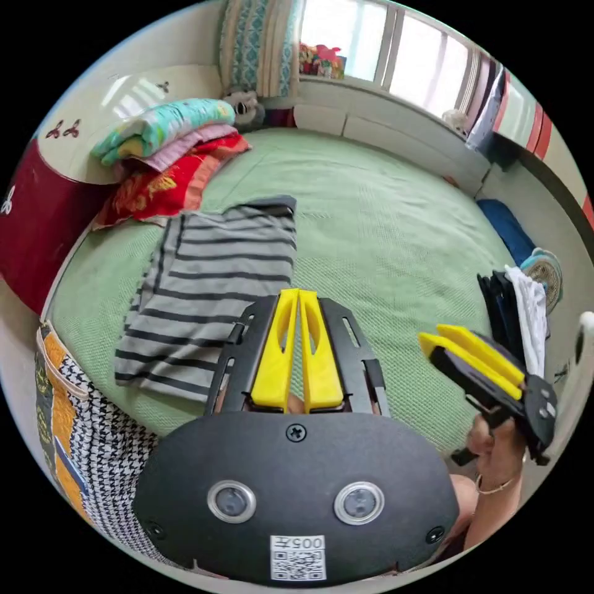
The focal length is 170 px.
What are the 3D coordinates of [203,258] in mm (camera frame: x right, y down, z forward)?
(-197, -88, 320)

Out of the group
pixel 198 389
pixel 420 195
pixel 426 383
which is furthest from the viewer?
pixel 420 195

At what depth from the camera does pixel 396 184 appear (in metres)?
0.62

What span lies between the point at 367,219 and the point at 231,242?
1.222 feet

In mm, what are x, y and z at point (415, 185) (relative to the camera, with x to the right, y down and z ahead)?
(609, -607, 671)

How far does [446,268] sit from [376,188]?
1.315ft

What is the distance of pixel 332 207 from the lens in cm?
45.0

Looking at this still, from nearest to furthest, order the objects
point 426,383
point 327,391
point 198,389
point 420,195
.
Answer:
point 327,391
point 198,389
point 426,383
point 420,195

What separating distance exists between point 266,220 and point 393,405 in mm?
461

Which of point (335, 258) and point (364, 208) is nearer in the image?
point (335, 258)

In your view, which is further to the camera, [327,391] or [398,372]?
[398,372]

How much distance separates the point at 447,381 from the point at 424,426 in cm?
10.7

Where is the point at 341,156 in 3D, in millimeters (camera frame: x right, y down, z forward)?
(218, -760, 707)

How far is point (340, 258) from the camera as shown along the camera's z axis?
0.37 meters

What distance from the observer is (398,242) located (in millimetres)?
416

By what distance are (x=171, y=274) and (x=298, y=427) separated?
0.37 meters

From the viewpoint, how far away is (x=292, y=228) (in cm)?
38.2

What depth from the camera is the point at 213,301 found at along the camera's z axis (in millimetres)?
286

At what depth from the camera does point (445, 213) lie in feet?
1.91

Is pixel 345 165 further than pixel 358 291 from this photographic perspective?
Yes

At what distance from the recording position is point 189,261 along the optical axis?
0.31 meters

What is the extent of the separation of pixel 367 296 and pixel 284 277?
16.9cm

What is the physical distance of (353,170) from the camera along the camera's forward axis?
2.031 feet
